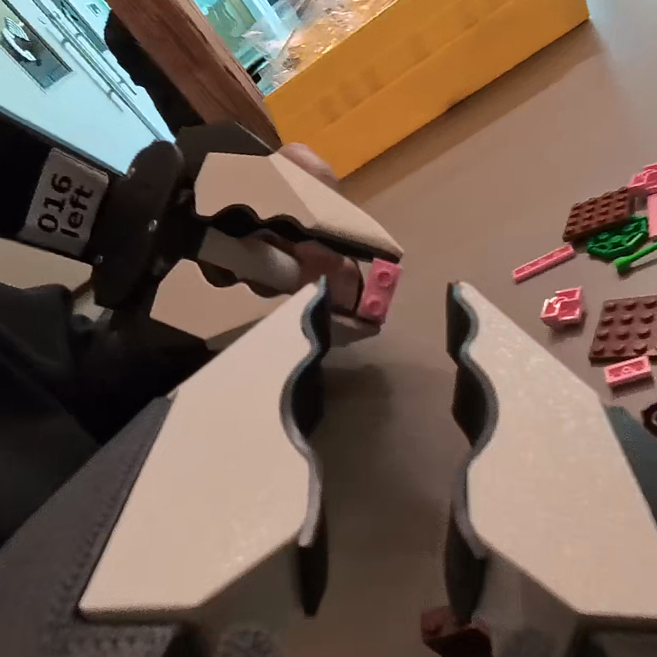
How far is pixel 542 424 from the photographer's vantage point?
0.279ft

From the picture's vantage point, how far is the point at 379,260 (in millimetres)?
154

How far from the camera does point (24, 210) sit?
0.766 feet

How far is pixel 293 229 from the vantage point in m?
0.183

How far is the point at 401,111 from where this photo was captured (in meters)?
0.511

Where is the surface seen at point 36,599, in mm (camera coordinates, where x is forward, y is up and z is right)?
(68, -31, -32)

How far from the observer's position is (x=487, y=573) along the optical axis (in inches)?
2.71

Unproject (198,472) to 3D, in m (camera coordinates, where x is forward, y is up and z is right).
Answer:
(0.082, -0.020, -0.018)

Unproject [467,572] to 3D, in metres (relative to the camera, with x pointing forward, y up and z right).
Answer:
(0.073, -0.032, 0.019)

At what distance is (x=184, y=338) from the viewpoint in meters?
0.203

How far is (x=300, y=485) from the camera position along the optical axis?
0.258ft

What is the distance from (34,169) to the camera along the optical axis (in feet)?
0.758
